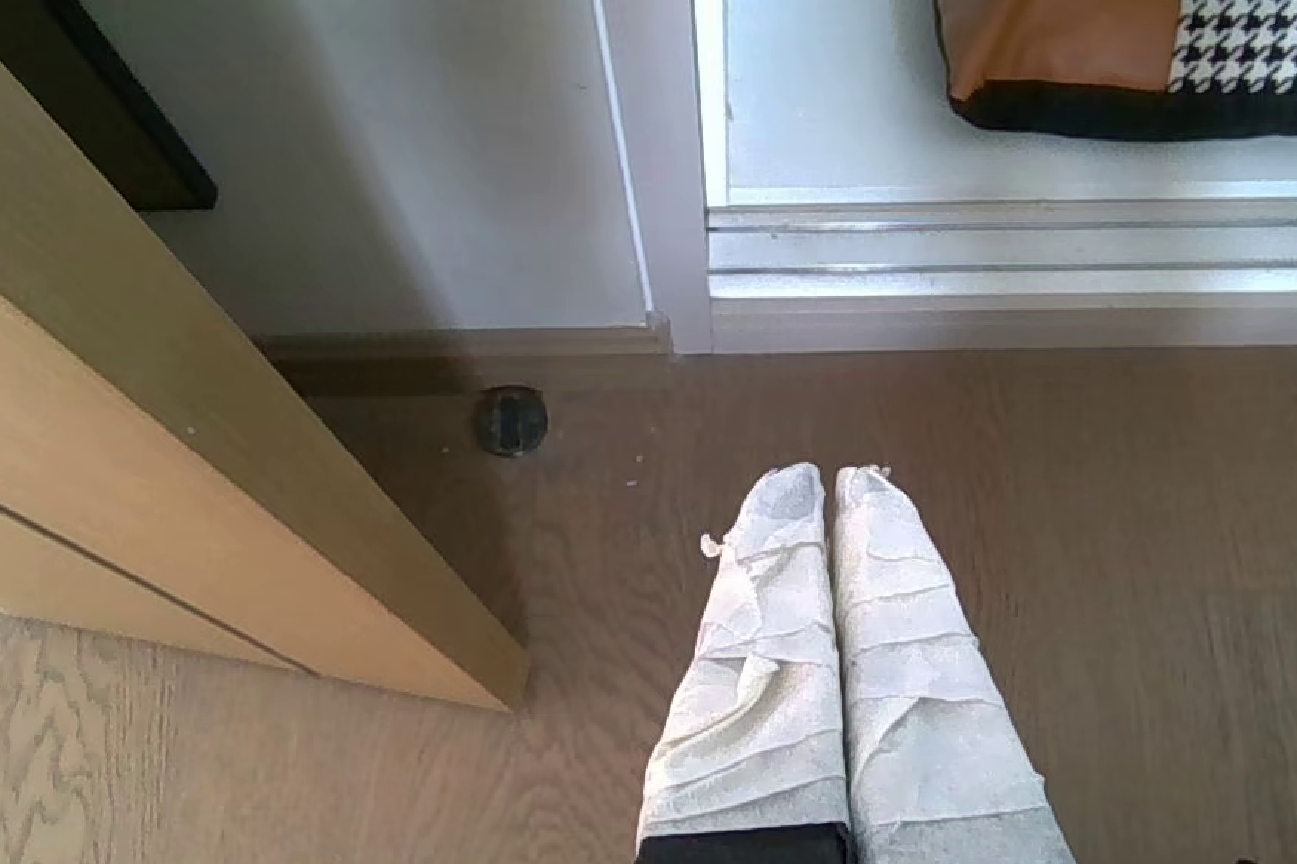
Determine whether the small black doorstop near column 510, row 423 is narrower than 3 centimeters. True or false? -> false
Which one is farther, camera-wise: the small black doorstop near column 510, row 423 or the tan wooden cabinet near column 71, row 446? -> the small black doorstop
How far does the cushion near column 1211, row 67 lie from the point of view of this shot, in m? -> 0.720 meters
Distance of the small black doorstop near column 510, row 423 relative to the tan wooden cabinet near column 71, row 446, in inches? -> 19.7 inches
